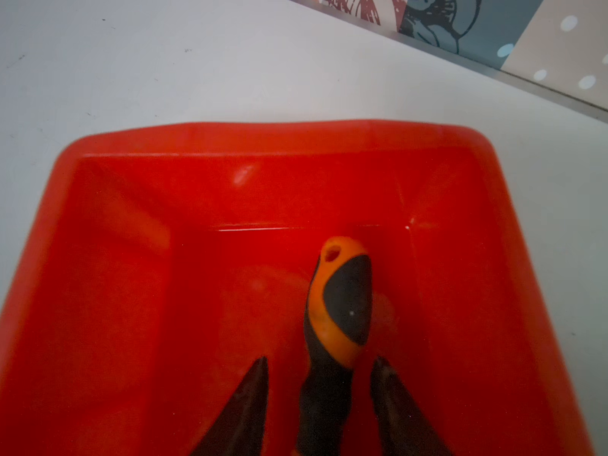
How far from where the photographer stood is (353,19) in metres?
0.22

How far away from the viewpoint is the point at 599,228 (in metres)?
0.12

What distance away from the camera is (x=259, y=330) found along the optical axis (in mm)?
116

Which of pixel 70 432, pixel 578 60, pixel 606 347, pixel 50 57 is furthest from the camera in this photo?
pixel 50 57

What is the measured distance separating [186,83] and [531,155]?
223mm

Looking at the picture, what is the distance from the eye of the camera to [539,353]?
5.7 cm

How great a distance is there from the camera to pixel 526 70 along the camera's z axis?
18.5cm

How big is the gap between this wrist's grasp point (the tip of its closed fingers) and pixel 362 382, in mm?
26

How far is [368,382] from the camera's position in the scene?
10.7 cm

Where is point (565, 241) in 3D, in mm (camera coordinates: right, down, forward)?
(137, 6, 124)

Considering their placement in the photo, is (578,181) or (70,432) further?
(578,181)

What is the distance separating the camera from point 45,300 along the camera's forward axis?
7.1 centimetres

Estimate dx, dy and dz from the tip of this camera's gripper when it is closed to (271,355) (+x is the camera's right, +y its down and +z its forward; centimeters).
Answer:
(-1.9, 0.2, 1.7)

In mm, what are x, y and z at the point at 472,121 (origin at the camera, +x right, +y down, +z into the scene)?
(107, -63, 153)

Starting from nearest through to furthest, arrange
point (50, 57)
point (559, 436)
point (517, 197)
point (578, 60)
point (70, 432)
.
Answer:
point (559, 436)
point (70, 432)
point (517, 197)
point (578, 60)
point (50, 57)

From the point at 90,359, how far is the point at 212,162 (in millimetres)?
67

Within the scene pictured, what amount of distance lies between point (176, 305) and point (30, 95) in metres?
0.18

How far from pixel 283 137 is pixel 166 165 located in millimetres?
38

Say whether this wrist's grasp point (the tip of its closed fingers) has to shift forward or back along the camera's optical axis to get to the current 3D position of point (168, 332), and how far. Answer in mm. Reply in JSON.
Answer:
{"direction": "forward", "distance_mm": 21}

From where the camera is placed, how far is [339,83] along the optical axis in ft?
0.56

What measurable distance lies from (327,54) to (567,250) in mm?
183

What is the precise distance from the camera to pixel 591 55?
16.0 cm

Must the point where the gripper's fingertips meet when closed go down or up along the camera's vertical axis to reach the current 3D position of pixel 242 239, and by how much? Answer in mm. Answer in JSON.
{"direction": "up", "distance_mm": 44}

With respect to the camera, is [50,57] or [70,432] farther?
[50,57]

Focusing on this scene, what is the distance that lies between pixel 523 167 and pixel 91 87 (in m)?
0.28

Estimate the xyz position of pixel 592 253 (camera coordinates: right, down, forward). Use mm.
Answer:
(148, 12, 121)

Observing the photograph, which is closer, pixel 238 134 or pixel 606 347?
pixel 238 134
